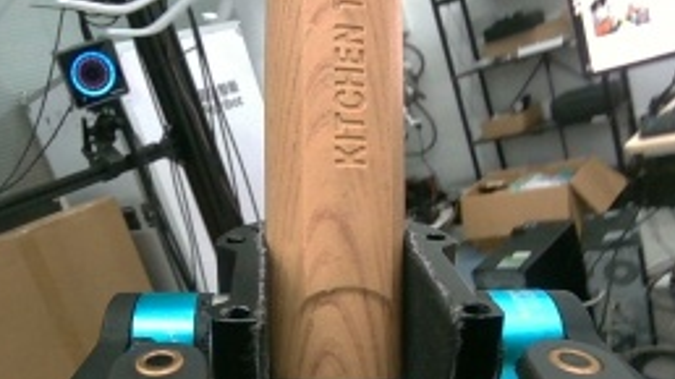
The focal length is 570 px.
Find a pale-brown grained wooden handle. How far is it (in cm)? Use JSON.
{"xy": [330, 45], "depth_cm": 9.6}
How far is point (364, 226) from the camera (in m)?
0.096
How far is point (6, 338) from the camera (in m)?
1.978
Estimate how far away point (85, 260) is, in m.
2.195
